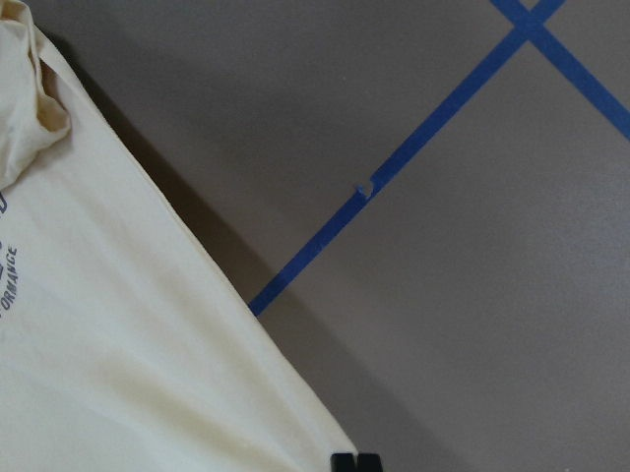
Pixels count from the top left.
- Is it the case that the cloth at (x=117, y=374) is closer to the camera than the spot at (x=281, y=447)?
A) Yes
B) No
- B)
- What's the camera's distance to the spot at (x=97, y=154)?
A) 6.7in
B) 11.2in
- B)
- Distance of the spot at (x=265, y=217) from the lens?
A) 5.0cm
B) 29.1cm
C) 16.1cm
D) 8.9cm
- B)
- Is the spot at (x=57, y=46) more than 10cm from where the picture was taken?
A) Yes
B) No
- A)
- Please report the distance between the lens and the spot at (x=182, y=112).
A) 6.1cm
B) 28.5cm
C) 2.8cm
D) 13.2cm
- B)
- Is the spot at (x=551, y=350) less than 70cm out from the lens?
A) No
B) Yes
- B)
